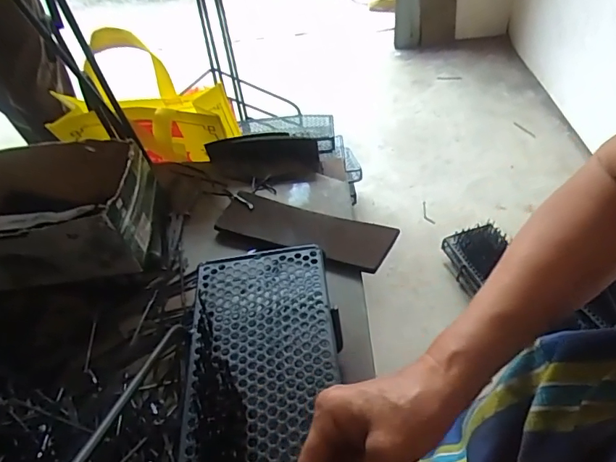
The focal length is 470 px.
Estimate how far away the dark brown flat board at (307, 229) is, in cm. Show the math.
Edges: (222, 212), (388, 252)
Real size ≈ 24.5 cm
Size in pixels = √((388 − 222)² + (252 − 212)²) = 171 px
Distance = focal length × real size ÷ size in pixels = 470 × 24.5 ÷ 171 = 67.3 cm
